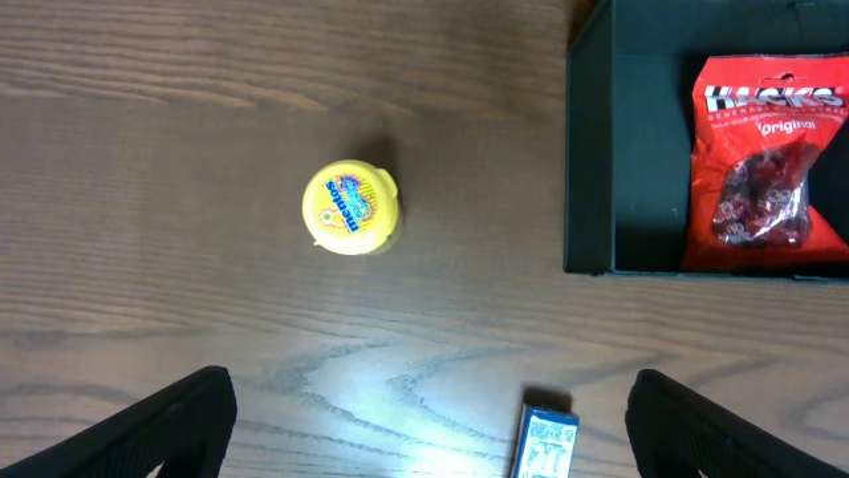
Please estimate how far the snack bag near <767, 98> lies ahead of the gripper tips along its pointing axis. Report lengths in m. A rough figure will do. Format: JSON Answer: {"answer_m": 0.25}
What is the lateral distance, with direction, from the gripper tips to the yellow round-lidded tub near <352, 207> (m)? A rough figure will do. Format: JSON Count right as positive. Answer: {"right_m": -0.04}
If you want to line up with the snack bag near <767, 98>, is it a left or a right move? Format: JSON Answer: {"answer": "right"}
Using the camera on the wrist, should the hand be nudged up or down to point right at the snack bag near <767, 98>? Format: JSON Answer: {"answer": "up"}
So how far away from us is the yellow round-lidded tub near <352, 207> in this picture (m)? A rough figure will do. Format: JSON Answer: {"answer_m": 0.25}
